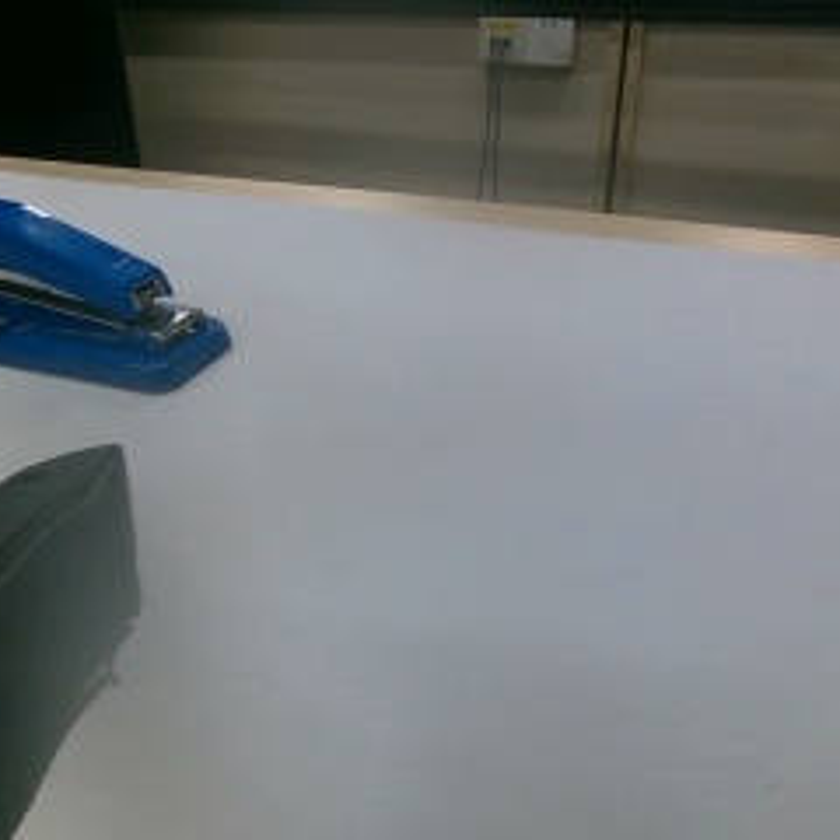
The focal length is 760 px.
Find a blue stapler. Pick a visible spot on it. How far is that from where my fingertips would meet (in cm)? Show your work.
Where the fingertips would meet: at (493, 463), depth ≈ 11.2 cm
Blue stapler: at (61, 309), depth ≈ 30.6 cm
Forward = object depth − fingertip depth = 30.6 − 11.2 = 19.4 cm
Right of the fingertips ≈ -15.9 cm
Down from the fingertips ≈ -5.1 cm
Total distance = √(forward² + right² + down²) = √(19.4² + (-15.9)² + (-5.1)²) = 25.6 cm
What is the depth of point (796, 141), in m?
1.366
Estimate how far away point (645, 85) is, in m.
1.387
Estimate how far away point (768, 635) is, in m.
0.187
